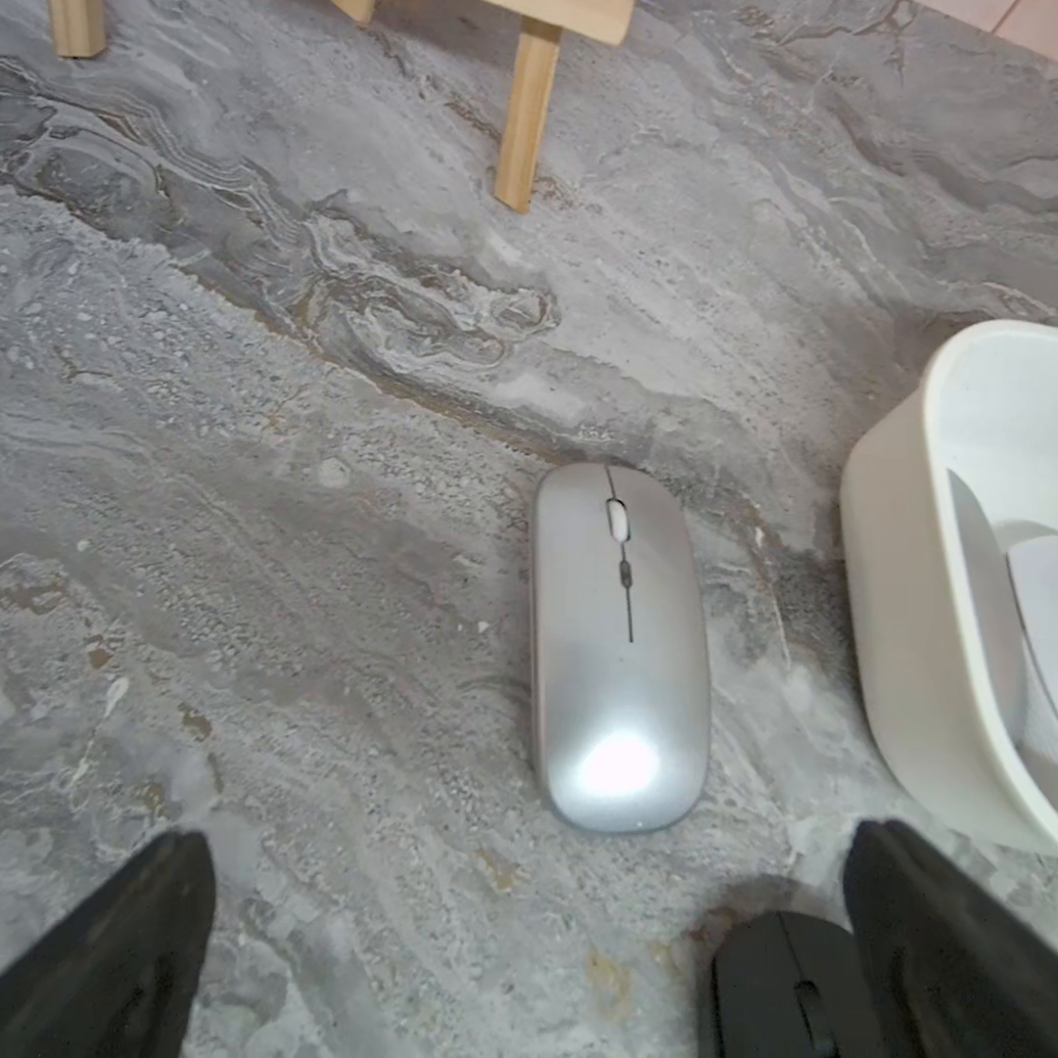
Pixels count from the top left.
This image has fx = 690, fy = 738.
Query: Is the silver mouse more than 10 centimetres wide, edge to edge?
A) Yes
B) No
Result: B) No
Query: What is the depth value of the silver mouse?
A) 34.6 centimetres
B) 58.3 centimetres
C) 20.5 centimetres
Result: C) 20.5 centimetres
